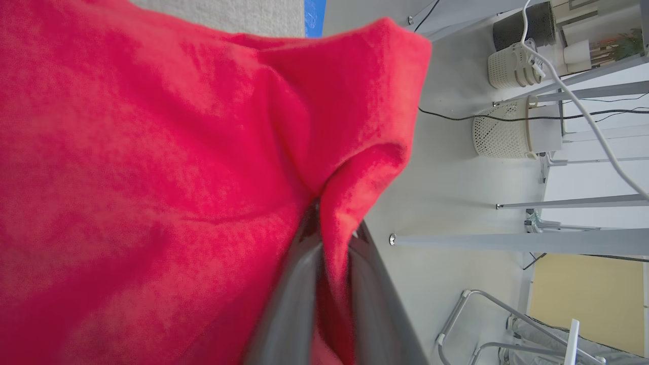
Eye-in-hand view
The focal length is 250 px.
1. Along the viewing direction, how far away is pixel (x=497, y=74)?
The camera is separated from pixel (x=497, y=74) by 1.312 meters.
